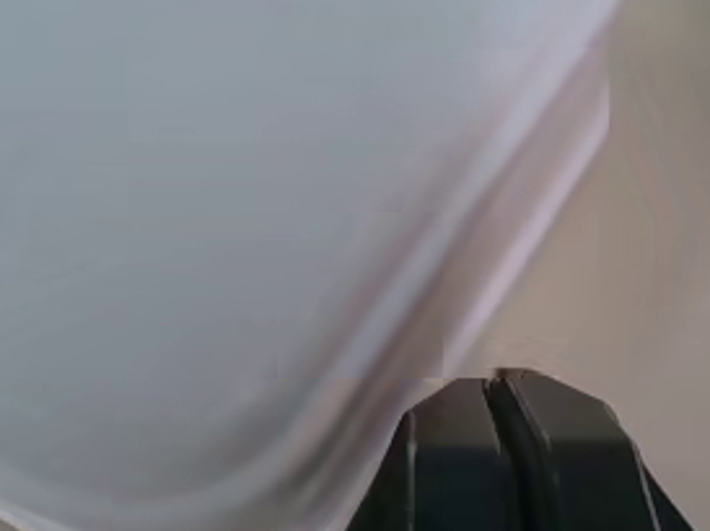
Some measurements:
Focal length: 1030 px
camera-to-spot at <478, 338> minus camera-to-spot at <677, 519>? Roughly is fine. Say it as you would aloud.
four centimetres
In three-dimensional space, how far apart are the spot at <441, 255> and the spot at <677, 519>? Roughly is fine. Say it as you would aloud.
four centimetres
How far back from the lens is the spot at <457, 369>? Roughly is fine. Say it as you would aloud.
ten centimetres
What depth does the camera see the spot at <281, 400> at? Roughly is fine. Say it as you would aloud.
eight centimetres
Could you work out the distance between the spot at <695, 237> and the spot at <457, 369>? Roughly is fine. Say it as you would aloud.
four centimetres
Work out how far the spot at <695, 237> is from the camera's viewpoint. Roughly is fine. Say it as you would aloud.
twelve centimetres
